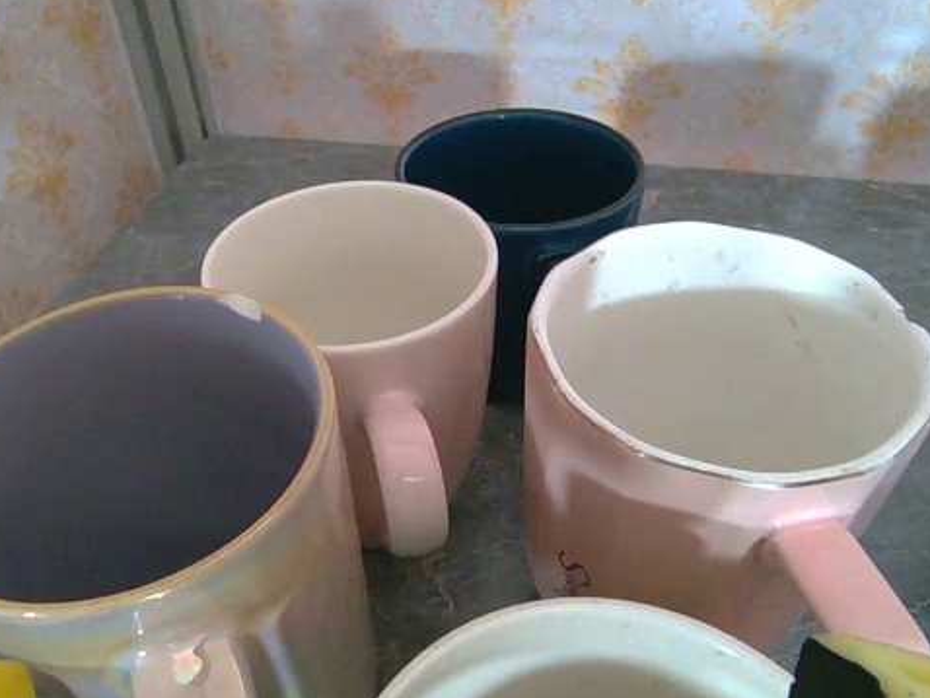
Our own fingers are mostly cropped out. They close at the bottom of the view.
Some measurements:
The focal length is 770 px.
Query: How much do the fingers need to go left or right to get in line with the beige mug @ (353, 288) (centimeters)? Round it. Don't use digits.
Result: Two centimetres left.
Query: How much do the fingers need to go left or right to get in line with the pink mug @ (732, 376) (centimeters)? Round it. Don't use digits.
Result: Eight centimetres right.
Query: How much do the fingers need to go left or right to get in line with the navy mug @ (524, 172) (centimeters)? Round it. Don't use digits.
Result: Four centimetres right.
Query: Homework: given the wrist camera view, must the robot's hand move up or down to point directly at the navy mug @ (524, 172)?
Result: Up.
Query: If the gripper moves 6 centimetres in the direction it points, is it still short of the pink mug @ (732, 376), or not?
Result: Yes.
